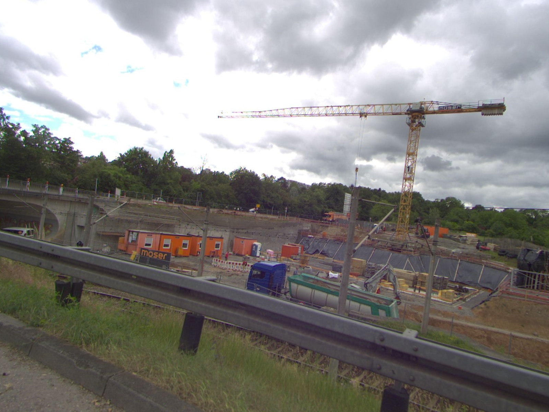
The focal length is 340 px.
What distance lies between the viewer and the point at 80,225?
142ft

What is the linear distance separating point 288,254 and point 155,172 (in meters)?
32.7

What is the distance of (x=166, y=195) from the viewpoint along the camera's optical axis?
73.6 meters

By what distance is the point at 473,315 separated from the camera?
33.2 metres

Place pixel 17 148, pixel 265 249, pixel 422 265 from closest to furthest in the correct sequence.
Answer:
pixel 17 148 < pixel 422 265 < pixel 265 249

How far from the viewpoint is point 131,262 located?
3645 cm

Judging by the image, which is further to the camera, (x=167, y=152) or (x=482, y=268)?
(x=167, y=152)

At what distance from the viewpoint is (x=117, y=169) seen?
67.8m

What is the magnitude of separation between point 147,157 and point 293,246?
38.1 metres

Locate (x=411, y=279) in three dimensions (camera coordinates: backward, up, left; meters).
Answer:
(-46.85, -10.05, -19.42)

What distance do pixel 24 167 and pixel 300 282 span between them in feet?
168

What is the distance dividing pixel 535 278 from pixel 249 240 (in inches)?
1591

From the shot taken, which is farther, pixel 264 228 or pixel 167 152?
pixel 167 152

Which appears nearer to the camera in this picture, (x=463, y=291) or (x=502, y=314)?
(x=502, y=314)

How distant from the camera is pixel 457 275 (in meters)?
56.9

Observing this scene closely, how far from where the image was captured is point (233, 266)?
40.3 m

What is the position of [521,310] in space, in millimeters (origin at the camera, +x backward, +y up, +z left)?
(-32641, -10146, -24782)

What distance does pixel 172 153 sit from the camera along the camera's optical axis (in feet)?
265

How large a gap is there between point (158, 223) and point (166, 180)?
86.7 feet

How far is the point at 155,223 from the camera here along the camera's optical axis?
48966 mm

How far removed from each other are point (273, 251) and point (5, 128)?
146 feet

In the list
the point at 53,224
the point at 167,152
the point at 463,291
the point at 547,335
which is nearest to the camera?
the point at 547,335

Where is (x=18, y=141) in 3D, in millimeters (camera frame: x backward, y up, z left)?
(-51271, 8998, 37226)
